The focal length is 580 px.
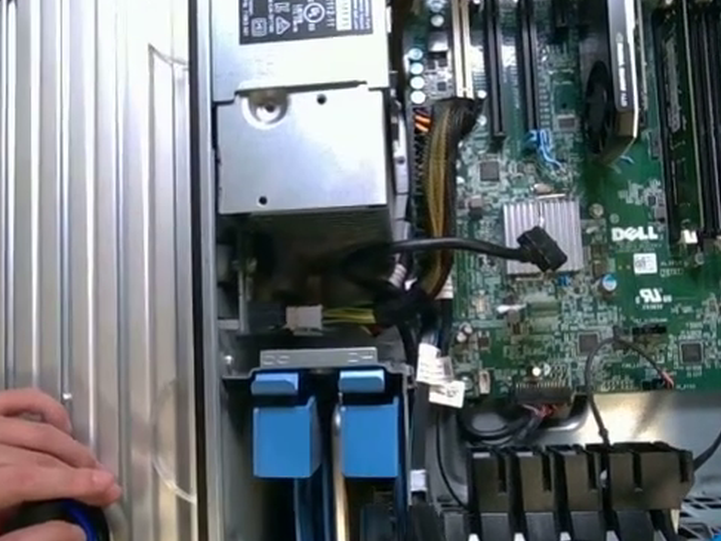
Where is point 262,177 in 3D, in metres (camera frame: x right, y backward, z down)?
(-0.036, -0.218, -0.034)

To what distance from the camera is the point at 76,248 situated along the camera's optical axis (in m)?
0.41

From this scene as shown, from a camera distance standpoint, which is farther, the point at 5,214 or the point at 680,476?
the point at 5,214

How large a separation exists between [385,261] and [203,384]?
6.76 inches

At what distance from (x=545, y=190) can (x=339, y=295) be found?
0.14 m

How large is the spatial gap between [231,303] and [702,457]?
0.26m

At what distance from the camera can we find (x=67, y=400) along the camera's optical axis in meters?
0.39

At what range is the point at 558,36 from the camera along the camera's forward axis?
0.37m

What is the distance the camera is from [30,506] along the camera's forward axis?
1.077 ft

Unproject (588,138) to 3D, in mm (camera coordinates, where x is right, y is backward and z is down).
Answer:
(130, -336, -75)

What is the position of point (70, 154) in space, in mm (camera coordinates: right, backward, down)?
(-206, -414, -82)

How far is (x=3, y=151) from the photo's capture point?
418mm

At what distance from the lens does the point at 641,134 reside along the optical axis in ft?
1.17

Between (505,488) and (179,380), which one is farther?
(179,380)

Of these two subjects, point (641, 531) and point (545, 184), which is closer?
point (641, 531)

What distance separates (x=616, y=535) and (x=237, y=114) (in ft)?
0.80

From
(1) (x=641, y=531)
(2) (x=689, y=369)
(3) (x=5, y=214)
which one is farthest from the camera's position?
(3) (x=5, y=214)

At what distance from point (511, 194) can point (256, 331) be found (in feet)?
0.63

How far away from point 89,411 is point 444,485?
24.2cm

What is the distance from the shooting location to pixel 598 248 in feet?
1.15

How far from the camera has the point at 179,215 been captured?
15.79 inches

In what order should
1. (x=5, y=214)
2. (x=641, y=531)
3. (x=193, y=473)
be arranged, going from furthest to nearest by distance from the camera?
(x=5, y=214) → (x=193, y=473) → (x=641, y=531)

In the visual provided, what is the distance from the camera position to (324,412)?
8.97 inches
